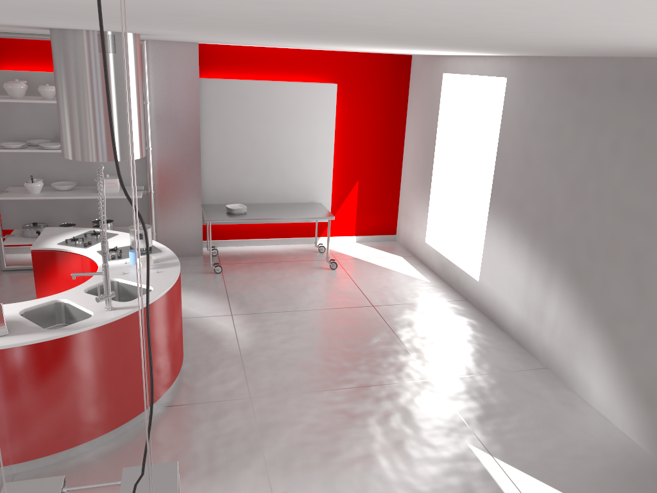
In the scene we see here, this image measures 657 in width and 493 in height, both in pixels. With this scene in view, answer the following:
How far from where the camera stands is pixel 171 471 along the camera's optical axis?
1064 millimetres

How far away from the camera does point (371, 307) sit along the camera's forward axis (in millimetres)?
6070

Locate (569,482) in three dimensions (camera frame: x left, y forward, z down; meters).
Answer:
(-1.53, 3.62, 1.50)

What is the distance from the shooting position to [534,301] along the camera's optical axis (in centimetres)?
516

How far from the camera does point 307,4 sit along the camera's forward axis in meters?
1.39

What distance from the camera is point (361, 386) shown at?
4.58 meters

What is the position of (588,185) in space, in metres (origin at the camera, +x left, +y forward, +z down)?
(-2.02, 4.43, -0.47)

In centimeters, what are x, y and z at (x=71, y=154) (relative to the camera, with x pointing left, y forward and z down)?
(198, 438, -71)

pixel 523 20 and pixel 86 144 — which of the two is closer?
pixel 523 20

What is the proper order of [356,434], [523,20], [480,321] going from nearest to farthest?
[523,20] → [356,434] → [480,321]

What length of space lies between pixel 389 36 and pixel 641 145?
217cm

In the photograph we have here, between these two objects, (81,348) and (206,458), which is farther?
(206,458)

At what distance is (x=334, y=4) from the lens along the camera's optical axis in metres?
1.34

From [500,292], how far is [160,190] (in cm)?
414

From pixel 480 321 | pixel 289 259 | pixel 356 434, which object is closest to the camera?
pixel 356 434

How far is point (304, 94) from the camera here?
7.10 metres

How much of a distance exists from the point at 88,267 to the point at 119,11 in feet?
10.3

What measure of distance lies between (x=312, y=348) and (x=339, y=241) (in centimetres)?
319

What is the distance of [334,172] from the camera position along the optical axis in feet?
25.7

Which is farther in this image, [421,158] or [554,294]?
[421,158]

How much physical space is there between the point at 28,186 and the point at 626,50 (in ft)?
19.1

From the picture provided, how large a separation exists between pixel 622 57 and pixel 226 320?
403 centimetres

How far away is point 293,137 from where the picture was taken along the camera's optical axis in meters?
7.23
